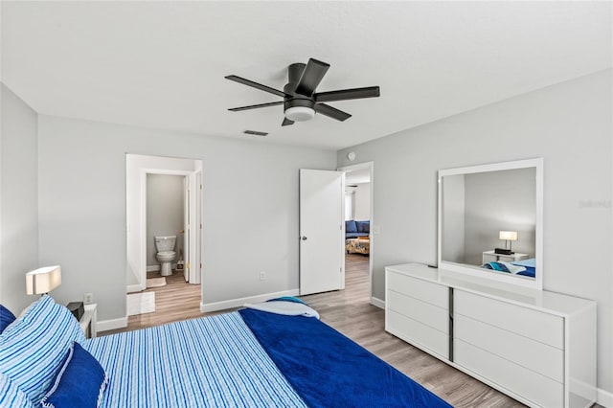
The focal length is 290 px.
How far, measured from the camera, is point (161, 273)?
6.20 m

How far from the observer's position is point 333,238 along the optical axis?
5.06 metres

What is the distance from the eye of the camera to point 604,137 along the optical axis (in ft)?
7.00

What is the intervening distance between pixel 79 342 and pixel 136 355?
13.3 inches

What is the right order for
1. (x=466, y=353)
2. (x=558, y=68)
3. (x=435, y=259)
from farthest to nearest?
(x=435, y=259), (x=466, y=353), (x=558, y=68)

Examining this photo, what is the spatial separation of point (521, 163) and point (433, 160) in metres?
0.97

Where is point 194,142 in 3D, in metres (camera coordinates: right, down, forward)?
(-1.53, -0.85, 3.97)

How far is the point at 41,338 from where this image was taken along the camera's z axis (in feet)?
4.69

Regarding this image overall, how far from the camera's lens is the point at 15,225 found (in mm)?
2605

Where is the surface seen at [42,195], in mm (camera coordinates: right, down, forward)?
(-2877, -89, 3148)

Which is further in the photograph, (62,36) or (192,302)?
(192,302)

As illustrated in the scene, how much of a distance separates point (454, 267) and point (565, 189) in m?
1.26

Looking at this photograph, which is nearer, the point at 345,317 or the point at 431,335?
the point at 431,335

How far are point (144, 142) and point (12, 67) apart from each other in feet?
5.18

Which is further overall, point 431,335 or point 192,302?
point 192,302

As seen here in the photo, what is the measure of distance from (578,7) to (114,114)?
12.6ft

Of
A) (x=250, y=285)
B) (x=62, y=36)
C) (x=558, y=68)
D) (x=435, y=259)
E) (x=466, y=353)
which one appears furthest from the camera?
(x=250, y=285)

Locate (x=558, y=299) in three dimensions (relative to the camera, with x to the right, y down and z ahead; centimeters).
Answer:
(195, 74, 223)

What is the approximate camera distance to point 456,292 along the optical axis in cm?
264

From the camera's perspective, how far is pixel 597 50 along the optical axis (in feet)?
6.15

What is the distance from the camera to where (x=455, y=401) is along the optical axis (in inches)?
86.2

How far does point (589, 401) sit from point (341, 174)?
3.86 meters

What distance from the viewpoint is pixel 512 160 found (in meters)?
2.68
